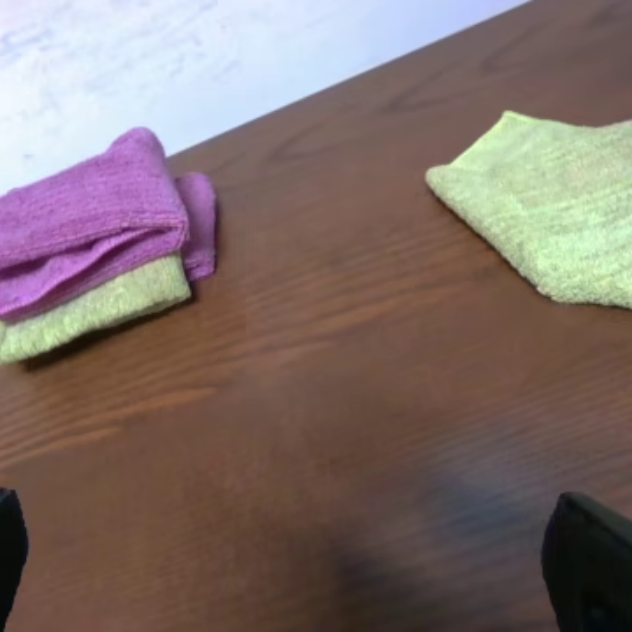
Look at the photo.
Q: For someone behind the camera facing the same way, is the lime-green microfiber cloth at pixel x=151, y=288 on their left-hand side?
A: yes
Q: Would the lime-green microfiber cloth at pixel x=151, y=288 be right of centre in a horizontally flipped copy of this image?
A: yes
